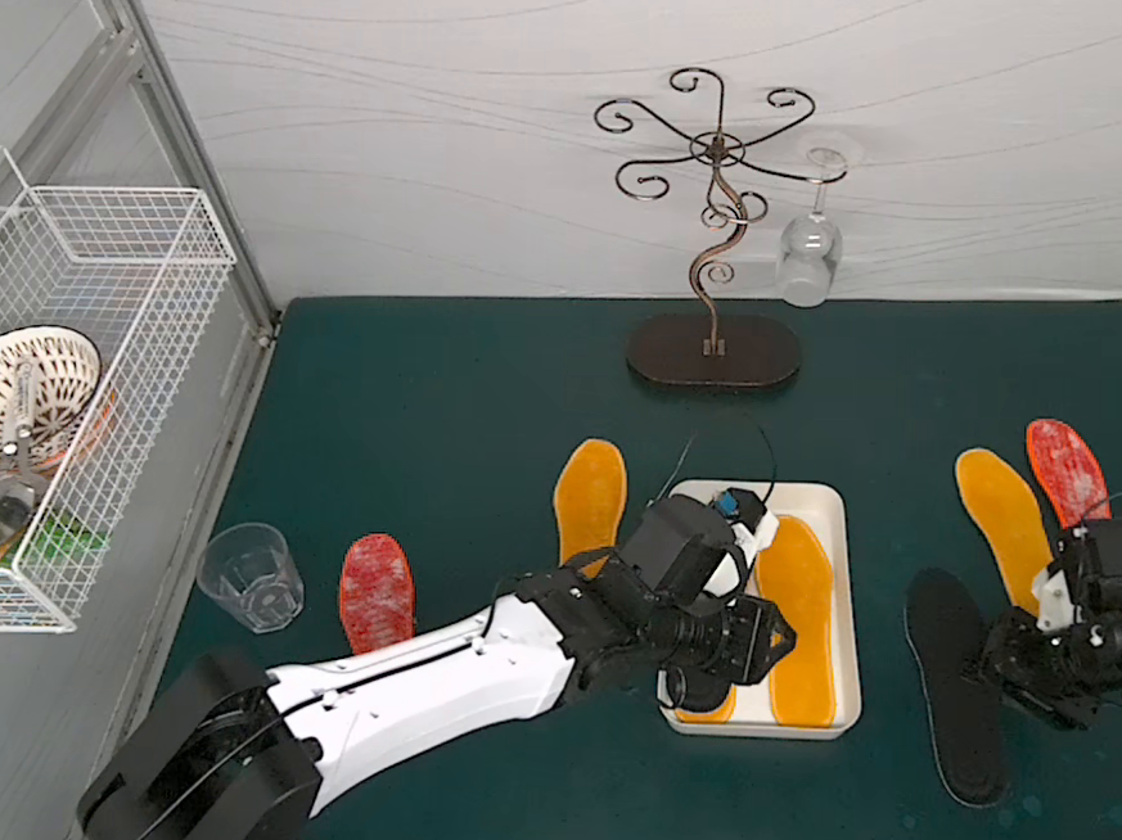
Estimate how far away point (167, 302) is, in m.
0.728
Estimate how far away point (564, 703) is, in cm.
60.5
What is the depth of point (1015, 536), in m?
1.019
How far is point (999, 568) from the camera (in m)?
0.996
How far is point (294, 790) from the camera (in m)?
0.422
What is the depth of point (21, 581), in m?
0.559
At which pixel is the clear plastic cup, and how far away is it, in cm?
(248, 568), 95.7 cm
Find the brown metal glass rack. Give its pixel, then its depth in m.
(674, 353), 1.176 m
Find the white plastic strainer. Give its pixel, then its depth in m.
(17, 397), 0.653 m
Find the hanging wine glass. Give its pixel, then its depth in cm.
(816, 252), 99.6 cm
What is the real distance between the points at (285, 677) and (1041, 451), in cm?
87.3
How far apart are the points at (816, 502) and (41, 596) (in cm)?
70.4
